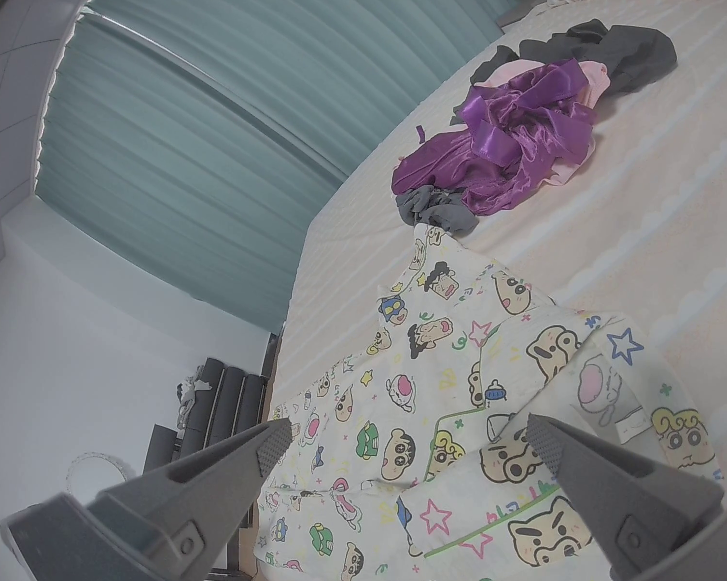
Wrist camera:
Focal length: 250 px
Measured from the camera, pixel x=223, y=184 is 59.4 in away.
Measured from the camera, pixel x=204, y=309 is 80.7 in away.
Measured from the camera, pixel x=495, y=103 is 9.0 in away.
Measured from the camera, pixel x=270, y=258 is 75.0 in away.
Measured from the camera, pixel x=414, y=311 is 12.2 in away.
Measured from the camera, pixel x=408, y=308 is 12.9 in away.
